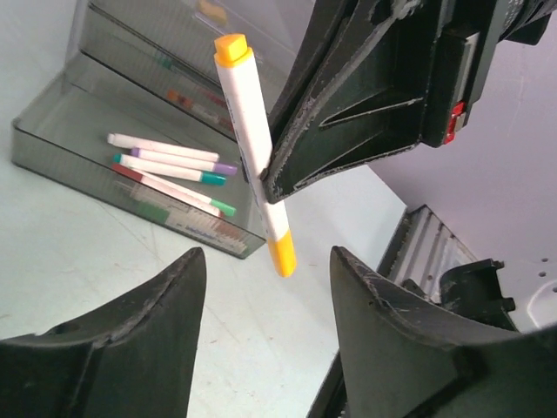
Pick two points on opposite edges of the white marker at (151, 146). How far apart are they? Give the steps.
Actual size: about 11.9 cm
Edges: (107, 138), (217, 159)
Size in pixels = sqrt((217 - 107)^2 + (159 - 138)^2) = 112 px
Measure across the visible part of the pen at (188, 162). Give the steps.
Actual size: about 12.1 cm
Edges: (130, 152), (235, 171)
Size in pixels = sqrt((235 - 130)^2 + (171 - 152)^2) = 107 px
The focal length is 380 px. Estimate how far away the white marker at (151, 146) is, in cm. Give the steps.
Distance from the camera = focal length * actual size / size in pixels = 380 * 11.9 / 112 = 40.4 cm
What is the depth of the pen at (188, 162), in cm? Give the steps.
Distance from the camera = focal length * actual size / size in pixels = 380 * 12.1 / 107 = 43.0 cm
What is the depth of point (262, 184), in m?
0.153
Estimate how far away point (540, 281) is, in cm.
34.1
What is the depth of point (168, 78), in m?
0.369
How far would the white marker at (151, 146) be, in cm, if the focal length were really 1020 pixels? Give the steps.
Distance from the camera = focal length * actual size / size in pixels = 1020 * 11.9 / 112 = 108.4 cm
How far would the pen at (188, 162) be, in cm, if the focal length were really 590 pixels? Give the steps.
Distance from the camera = focal length * actual size / size in pixels = 590 * 12.1 / 107 = 66.7 cm
